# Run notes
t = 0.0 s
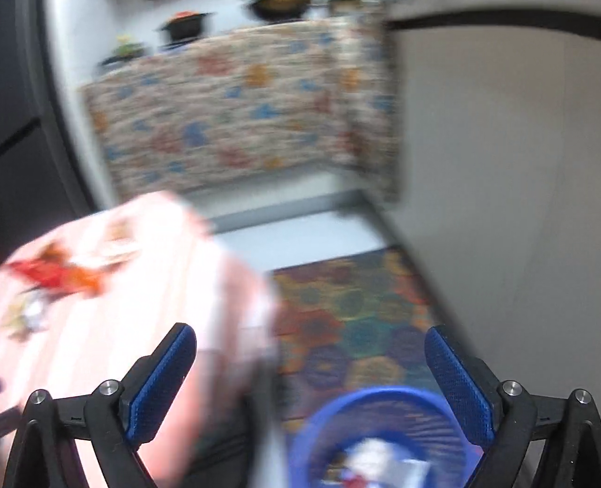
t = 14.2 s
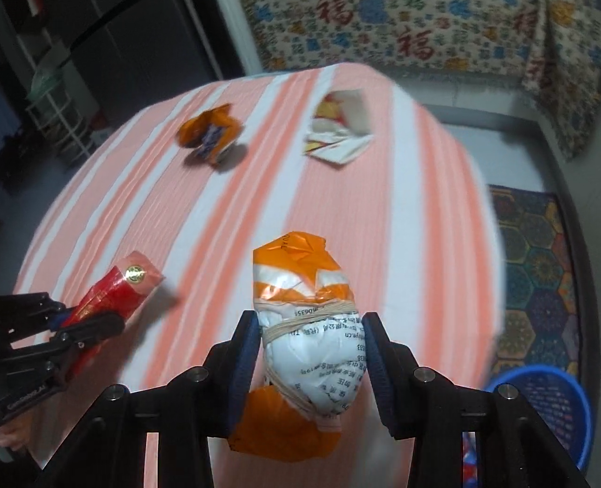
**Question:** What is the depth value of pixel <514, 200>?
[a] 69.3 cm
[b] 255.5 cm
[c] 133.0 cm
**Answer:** a

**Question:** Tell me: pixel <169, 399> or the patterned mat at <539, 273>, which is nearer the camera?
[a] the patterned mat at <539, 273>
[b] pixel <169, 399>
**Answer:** b

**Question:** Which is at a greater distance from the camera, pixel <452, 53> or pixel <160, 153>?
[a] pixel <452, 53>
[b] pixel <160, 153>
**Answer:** a

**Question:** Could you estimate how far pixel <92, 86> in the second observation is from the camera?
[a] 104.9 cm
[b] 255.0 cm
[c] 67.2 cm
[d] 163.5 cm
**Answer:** a

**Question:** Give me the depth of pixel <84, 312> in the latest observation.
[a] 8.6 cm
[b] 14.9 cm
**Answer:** b

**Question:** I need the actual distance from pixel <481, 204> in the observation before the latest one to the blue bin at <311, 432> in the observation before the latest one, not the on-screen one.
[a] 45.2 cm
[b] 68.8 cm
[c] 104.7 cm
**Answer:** a

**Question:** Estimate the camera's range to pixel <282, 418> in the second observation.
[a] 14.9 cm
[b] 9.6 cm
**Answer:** b

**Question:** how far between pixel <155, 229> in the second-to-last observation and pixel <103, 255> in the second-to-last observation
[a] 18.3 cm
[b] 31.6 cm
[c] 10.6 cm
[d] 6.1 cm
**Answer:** c

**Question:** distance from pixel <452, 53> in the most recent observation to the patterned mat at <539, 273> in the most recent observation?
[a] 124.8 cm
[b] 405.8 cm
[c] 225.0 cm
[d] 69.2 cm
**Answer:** d

